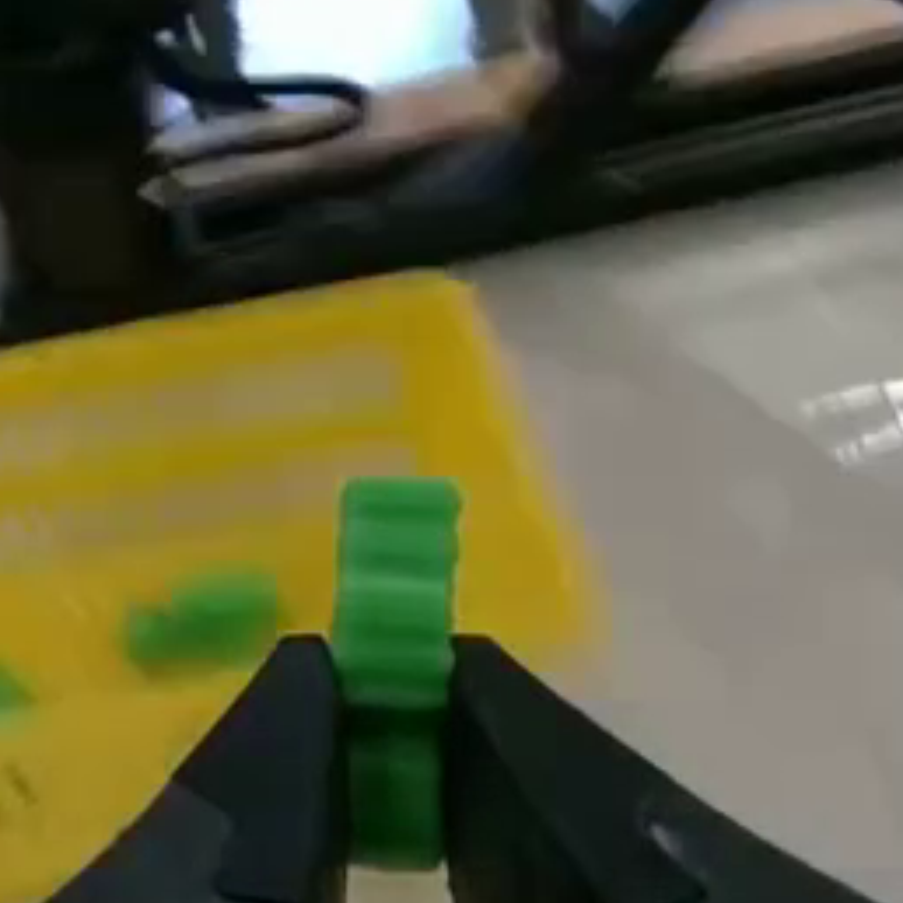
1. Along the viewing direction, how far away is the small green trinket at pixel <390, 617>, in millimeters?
99 mm.
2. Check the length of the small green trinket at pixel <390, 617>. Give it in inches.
1.3 in.
